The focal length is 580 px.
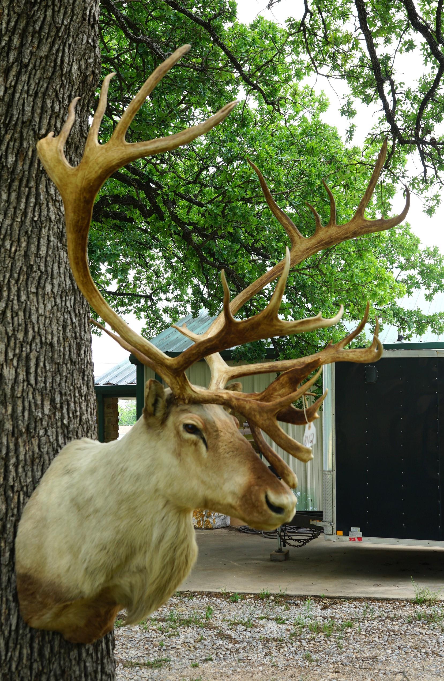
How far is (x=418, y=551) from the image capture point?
9625 millimetres

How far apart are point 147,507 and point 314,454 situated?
10.1 meters

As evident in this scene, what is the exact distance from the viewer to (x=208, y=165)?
7605 mm

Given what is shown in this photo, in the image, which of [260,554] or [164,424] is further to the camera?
[260,554]

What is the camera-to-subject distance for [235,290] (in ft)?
25.3

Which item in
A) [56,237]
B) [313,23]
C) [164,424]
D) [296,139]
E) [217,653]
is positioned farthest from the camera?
[296,139]

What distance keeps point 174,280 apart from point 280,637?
7.90 meters

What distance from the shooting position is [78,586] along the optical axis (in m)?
1.81

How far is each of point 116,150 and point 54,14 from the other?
90 cm

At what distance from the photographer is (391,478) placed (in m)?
7.19

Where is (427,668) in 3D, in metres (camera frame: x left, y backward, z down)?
(-1.71, -4.84, 2.73)

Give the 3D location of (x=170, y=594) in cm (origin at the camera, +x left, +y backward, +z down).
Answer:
(16, -187, 82)

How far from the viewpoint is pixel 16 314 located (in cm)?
210

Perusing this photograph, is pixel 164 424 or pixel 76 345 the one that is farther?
pixel 76 345

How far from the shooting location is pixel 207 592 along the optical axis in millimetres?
6938

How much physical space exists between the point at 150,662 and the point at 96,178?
4637 mm

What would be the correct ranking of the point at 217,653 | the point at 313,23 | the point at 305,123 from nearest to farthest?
the point at 217,653, the point at 313,23, the point at 305,123

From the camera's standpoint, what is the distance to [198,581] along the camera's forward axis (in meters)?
7.44

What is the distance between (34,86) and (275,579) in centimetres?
680

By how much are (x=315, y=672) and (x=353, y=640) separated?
0.83m

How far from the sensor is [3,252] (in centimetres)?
210

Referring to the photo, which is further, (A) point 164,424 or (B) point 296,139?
(B) point 296,139

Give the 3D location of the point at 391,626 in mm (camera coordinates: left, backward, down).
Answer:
(-1685, -5785, 2847)
